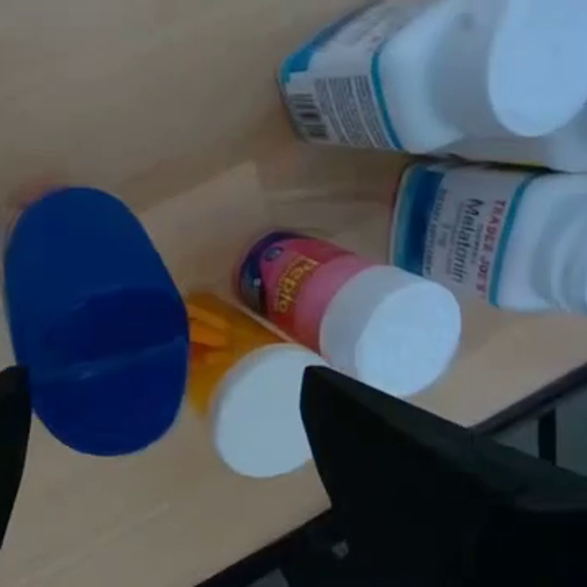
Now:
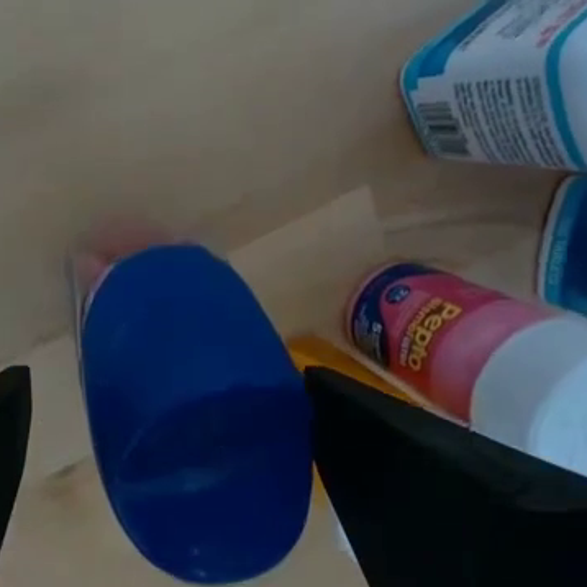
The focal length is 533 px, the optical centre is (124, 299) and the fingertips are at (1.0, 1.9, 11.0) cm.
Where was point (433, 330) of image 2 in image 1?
[296, 279]
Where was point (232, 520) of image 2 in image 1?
[119, 399]
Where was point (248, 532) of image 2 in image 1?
[132, 410]
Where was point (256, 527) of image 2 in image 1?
[139, 406]
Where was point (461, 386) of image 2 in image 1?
[313, 322]
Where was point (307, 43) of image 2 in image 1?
[203, 37]
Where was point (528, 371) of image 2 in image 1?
[357, 304]
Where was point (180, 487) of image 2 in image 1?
[79, 376]
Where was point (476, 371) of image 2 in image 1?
[323, 309]
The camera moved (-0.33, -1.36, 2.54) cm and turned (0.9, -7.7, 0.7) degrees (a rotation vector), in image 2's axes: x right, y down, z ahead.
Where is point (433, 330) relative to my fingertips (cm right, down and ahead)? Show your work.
Same point in image 1: (296, 279)
Lens distortion: small
With the camera's turn undone = (296, 279) rotated by (-0.9, 7.7, -0.7) degrees = (379, 284)
Parallax in x = 379 - 433 = -54 px
Pixels from centre = 379 - 124 = 255 px
Depth = (focal length * move right - pixels from centre * move ahead) / parallax = (533 * (-0.33) - 255 * 2.54) / (-54) = (-175.89 - 647.7) / (-54) = -823.59 / (-54) = 15.3 cm
Right of the camera = (x - centre x) * depth / focal length = (433 - 124) * 15.3 / 533 = 8.9 cm
Down from the camera = (y - centre y) * depth / focal length = (330 - 299) * 15.3 / 533 = 0.9 cm
From the fingertips = (right, down, depth) - fingertips = (8.9, 0.9, 15.3) - (1.0, 1.9, 11.0) = (7.9, -1.0, 4.3) cm
Between the fingers? no
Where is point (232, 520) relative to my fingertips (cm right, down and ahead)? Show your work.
Same point in image 1: (119, 399)
Lens distortion: small
With the camera's turn undone = (119, 399) rotated by (-0.9, 7.7, -0.7) degrees = (192, 408)
Parallax in y = 408 - 520 = -112 px
Pixels from centre = 408 - 299 = 109 px
Depth = (focal length * move down - pixels from centre * move ahead) / parallax = (533 * (-1.36) - 109 * 2.54) / (-112) = (-724.88 - 276.86) / (-112) = -1001.74 / (-112) = 8.9 cm
Right of the camera = (x - centre x) * depth / focal length = (232 - 124) * 8.9 / 533 = 1.8 cm
Down from the camera = (y - centre y) * depth / focal length = (520 - 299) * 8.9 / 533 = 3.7 cm
From the fingertips = (right, down, depth) - fingertips = (1.8, 3.7, 8.9) - (1.0, 1.9, 11.0) = (0.8, 1.8, -2.1) cm
Between the fingers? maybe
